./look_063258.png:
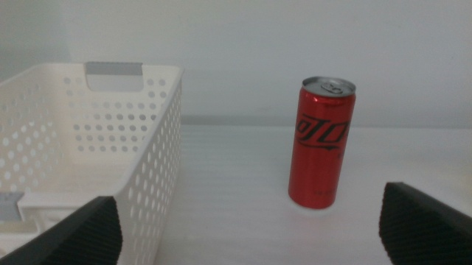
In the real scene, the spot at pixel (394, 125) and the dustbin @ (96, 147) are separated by 51 cm, point to point.
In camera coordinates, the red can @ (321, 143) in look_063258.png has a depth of 34 cm.
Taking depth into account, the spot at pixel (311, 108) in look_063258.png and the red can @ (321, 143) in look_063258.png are 4 cm apart.
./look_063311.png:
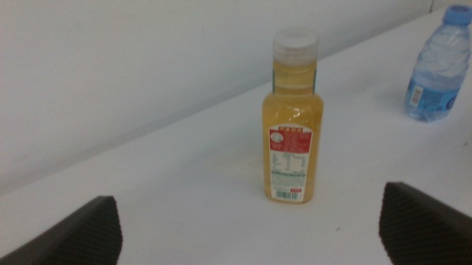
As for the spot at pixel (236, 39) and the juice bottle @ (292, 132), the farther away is the spot at pixel (236, 39).
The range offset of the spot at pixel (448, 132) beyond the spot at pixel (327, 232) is 10 cm.
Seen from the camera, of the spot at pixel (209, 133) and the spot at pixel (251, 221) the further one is the spot at pixel (209, 133).
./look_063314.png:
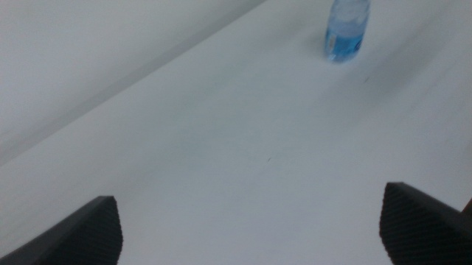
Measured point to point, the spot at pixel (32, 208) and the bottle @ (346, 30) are 57 cm apart.
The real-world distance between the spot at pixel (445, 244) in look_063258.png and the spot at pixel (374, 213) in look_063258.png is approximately 33 cm.
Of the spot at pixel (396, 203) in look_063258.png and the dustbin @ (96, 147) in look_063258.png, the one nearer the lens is the spot at pixel (396, 203) in look_063258.png.
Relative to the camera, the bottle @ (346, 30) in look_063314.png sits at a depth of 56 cm.
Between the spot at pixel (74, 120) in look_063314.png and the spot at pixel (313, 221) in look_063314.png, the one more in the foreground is the spot at pixel (313, 221) in look_063314.png.
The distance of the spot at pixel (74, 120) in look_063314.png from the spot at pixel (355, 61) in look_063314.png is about 53 cm.
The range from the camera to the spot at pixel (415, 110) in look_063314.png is 53 cm.
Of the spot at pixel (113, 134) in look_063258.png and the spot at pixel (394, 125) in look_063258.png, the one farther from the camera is the spot at pixel (394, 125) in look_063258.png.
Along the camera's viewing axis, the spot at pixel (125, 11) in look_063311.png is 45 cm out.
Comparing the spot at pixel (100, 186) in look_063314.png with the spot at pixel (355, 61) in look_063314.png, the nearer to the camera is the spot at pixel (100, 186) in look_063314.png.
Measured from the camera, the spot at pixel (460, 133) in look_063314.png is 50 cm away.
